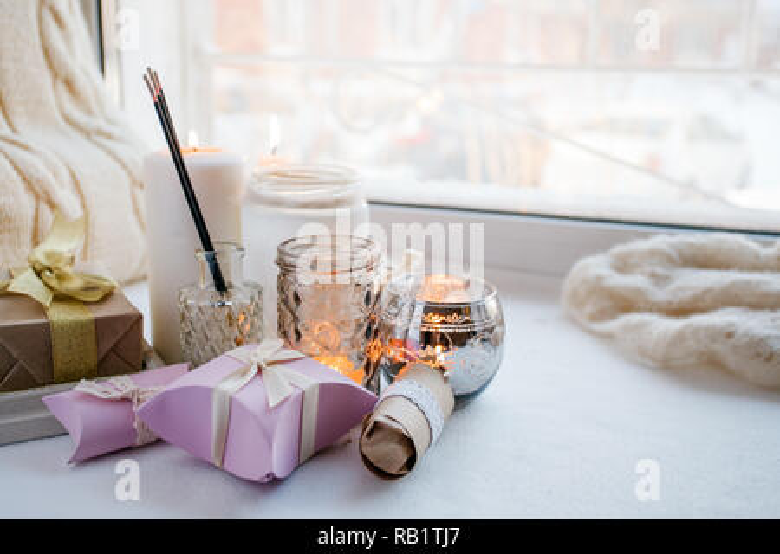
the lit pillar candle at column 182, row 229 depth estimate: 77 centimetres
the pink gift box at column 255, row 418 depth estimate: 63 centimetres
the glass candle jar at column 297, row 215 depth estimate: 78 centimetres
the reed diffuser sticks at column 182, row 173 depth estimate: 73 centimetres
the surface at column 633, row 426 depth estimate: 74 centimetres
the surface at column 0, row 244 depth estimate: 84 centimetres
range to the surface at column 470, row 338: 72 centimetres
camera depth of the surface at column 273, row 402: 64 centimetres
